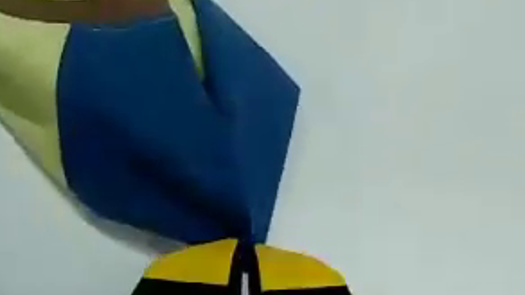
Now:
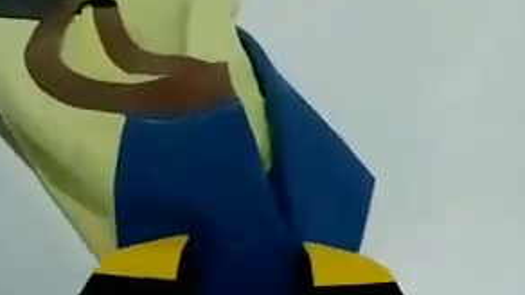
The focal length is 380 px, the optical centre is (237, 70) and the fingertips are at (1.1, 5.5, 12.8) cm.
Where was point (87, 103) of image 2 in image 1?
[34, 16]
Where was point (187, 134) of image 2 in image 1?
[127, 39]
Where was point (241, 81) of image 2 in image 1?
[176, 0]
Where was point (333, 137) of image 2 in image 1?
[259, 49]
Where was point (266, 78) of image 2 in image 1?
[199, 0]
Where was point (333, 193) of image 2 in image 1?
[259, 95]
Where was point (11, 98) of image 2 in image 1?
out of view
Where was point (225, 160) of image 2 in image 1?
[162, 65]
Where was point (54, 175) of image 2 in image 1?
out of view
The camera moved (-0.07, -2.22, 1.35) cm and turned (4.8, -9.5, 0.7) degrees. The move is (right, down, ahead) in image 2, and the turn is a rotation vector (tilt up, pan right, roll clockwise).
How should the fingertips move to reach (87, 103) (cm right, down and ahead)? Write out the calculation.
Match in image 1: (34, 16)
Lens distortion: too large to triangulate
Depth by eye: about 15.7 cm
Right of the camera: about -6.6 cm
Down from the camera: about 1.4 cm
From the fingertips = (right, down, depth) - fingertips = (-6.6, 1.4, 15.7) - (1.1, 5.5, 12.8) = (-7.7, -4.1, 2.9) cm
Between the fingers? no
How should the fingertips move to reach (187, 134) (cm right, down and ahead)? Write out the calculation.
Match in image 1: (127, 39)
Lens distortion: small
With the camera's turn undone = (127, 39) rotated by (-4.8, 9.5, -0.7) degrees = (193, 72)
Shift in y = 72 - 134 = -62 px
Pixels from centre = 72 - 70 = 2 px
Depth = (focal length * move down - pixels from centre * move ahead) / shift = (380 * (-2.22) - 2 * 1.35) / (-62) = (-843.6 - 2.7) / (-62) = -846.3 / (-62) = 13.6 cm
Right of the camera = (x - centre x) * depth / focal length = (187 - 237) * 13.6 / 380 = -1.8 cm
Down from the camera = (y - centre y) * depth / focal length = (134 - 70) * 13.6 / 380 = 2.3 cm
From the fingertips = (right, down, depth) - fingertips = (-1.8, 2.3, 13.6) - (1.1, 5.5, 12.8) = (-2.9, -3.2, 0.8) cm
Between the fingers? no
